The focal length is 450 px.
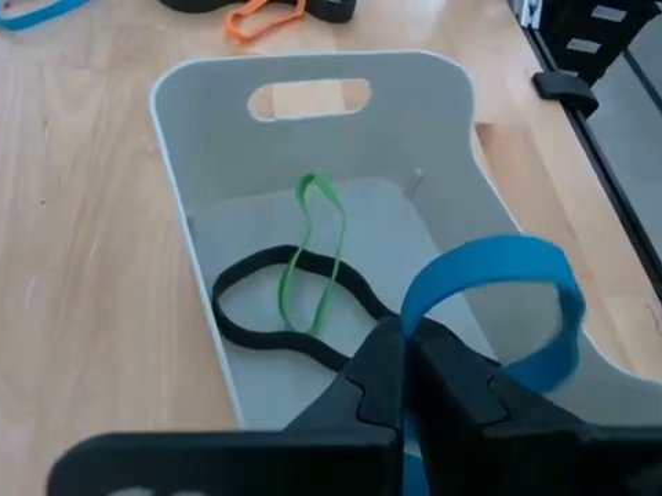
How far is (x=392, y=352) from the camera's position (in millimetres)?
83

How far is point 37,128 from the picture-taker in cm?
23.2

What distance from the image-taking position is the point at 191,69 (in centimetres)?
16.1

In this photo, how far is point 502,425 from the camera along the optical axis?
0.056 metres

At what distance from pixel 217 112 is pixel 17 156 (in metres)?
0.112

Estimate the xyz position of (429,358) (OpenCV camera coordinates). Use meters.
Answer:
(0.018, 0.020, 0.080)

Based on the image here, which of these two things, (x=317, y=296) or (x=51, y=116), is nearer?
(x=317, y=296)

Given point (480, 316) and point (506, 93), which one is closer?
point (480, 316)

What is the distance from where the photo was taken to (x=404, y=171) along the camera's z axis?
0.245 m

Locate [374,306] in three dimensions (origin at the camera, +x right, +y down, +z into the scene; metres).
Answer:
(0.021, 0.028, 0.211)

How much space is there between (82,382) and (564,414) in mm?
174

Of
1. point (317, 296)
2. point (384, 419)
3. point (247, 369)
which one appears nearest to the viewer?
point (384, 419)

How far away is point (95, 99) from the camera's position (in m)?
0.249

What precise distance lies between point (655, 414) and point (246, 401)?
0.488 feet

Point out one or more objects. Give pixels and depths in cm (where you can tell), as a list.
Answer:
- blue rubber band [493, 298]
- bin [189, 179]: 20.3 cm

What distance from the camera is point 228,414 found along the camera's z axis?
0.178 metres

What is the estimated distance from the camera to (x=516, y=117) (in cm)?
32.4

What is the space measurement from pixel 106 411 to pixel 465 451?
6.05 inches
